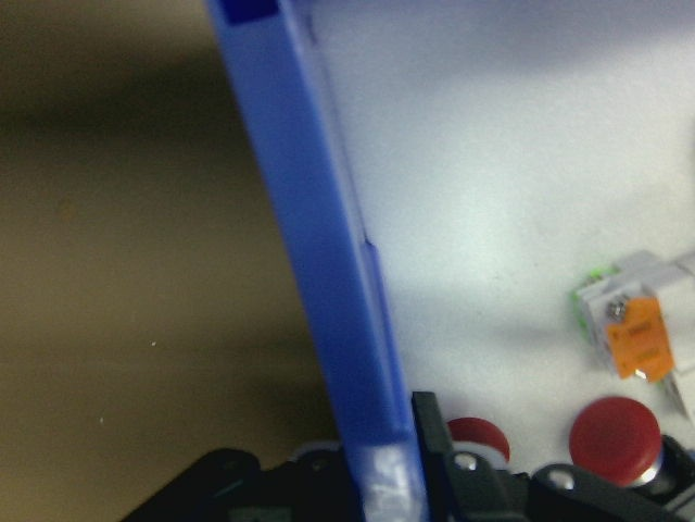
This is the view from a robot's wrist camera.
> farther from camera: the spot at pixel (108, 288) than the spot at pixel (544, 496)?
yes
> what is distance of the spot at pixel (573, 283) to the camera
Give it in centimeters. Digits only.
19.5
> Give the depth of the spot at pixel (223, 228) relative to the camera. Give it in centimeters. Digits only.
18.1
